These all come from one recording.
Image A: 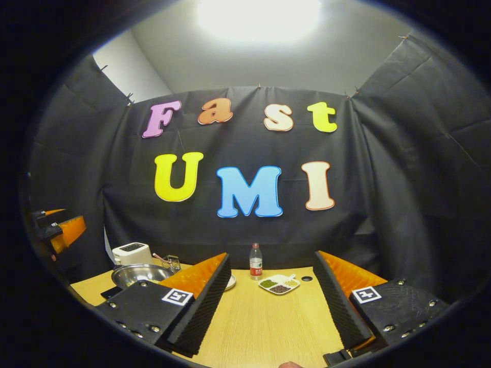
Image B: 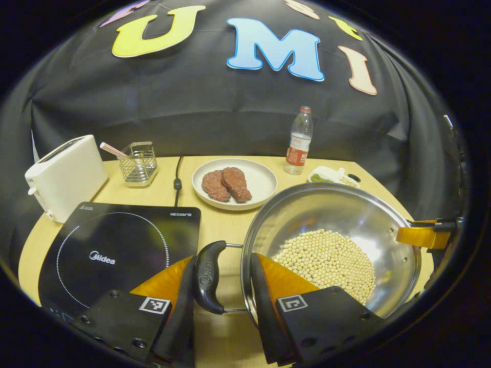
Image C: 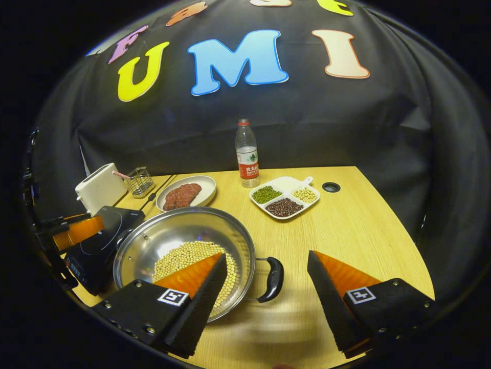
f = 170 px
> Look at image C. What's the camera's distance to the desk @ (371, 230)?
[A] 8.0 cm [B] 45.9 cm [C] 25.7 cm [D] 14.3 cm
C
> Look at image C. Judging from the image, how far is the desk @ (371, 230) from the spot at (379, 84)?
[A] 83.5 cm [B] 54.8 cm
B
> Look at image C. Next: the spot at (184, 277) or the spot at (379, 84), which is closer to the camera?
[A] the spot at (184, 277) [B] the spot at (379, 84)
A
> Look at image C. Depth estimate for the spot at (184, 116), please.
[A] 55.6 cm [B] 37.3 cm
A
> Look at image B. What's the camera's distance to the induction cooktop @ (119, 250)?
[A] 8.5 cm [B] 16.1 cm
B
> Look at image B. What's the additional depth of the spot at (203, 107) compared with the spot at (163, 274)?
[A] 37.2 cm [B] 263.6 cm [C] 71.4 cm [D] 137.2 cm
A
